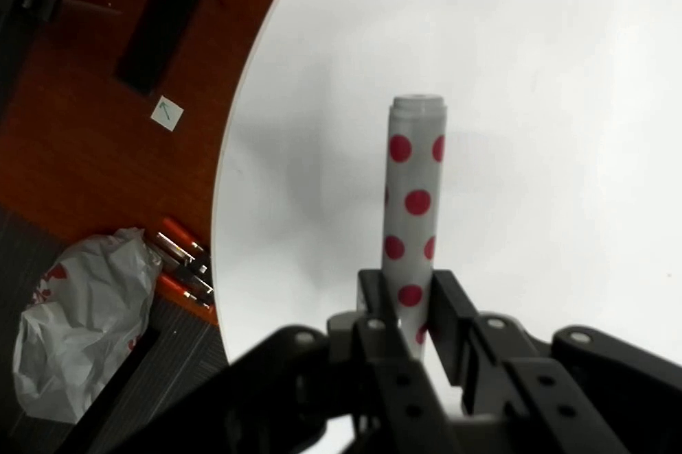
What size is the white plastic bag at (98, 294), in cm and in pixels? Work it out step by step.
Physical size ~ 39.9 cm
Opposite edges: (23, 407), (142, 231)
Size in the image = sqrt((142 - 23)**2 + (407 - 231)**2) = 212 px
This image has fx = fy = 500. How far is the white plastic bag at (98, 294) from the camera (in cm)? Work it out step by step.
Depth = focal length * physical size / size in the image = 500 * 39.9 / 212 = 94.1 cm
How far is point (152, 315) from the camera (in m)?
1.169
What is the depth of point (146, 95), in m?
0.996
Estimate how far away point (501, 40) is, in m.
0.242
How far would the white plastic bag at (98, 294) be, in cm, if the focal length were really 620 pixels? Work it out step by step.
Depth = focal length * physical size / size in the image = 620 * 39.9 / 212 = 116.7 cm
